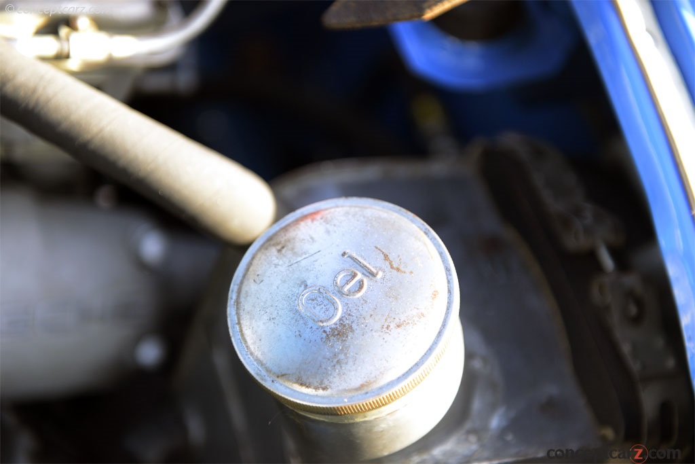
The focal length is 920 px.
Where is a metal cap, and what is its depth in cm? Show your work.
Pixel: (345, 306)
Endpoints: (236, 350), (451, 262)
Apparent span = √((451 - 236)² + (350 - 262)²) = 232 px
Actual span ≈ 6.9 cm
Depth = focal length · actual span / apparent span = 920 · 6.9 / 232 = 27.4 cm
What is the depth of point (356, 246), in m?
0.282
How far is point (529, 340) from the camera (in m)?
0.343
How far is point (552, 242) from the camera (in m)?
0.358
